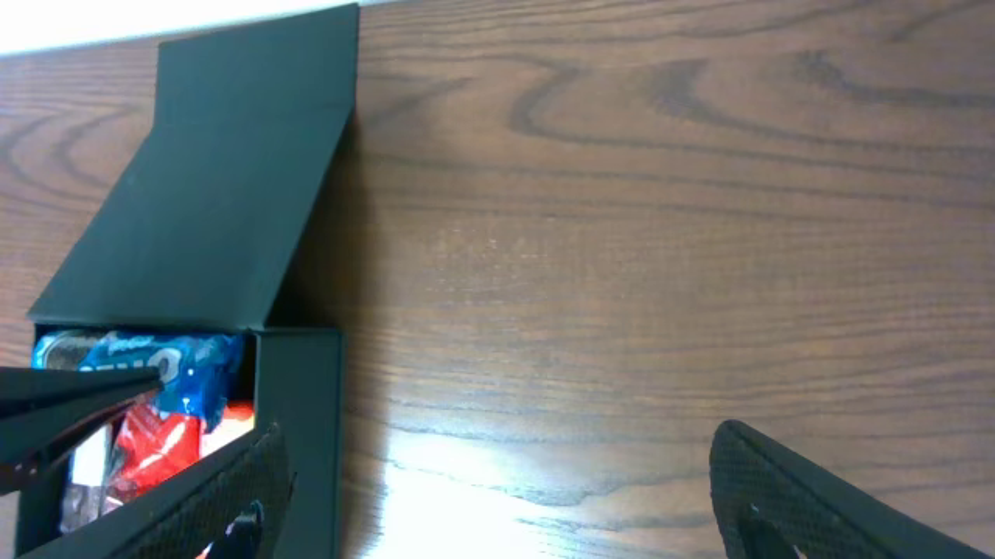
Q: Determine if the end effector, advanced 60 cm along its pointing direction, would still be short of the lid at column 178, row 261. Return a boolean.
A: False
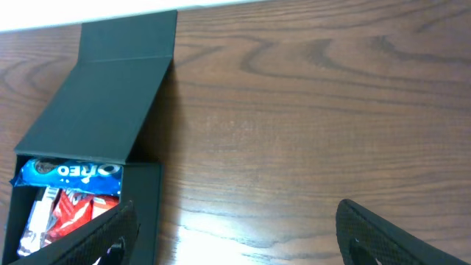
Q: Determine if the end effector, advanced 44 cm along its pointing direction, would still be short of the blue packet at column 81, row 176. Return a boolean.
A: False
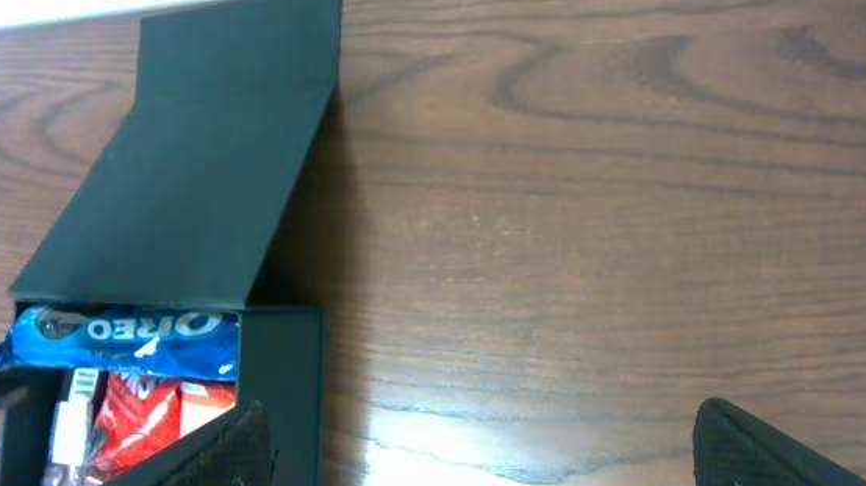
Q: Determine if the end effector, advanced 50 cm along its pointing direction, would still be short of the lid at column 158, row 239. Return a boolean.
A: False
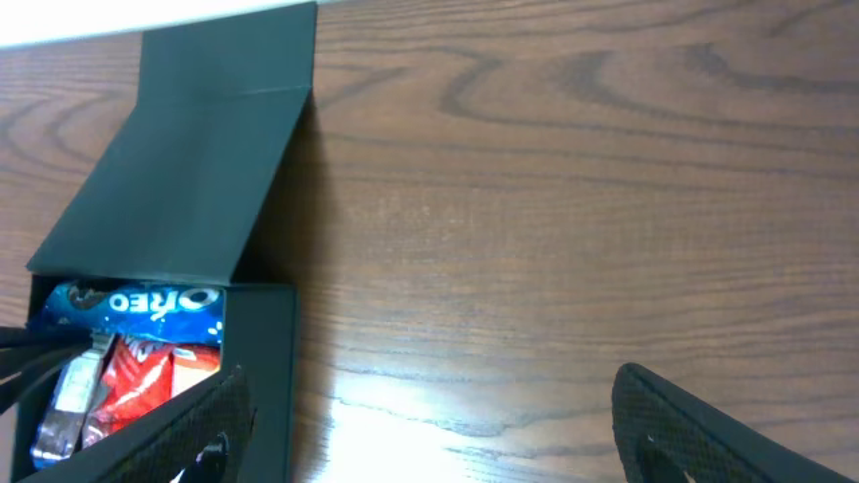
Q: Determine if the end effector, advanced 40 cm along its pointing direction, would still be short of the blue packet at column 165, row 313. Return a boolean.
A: False
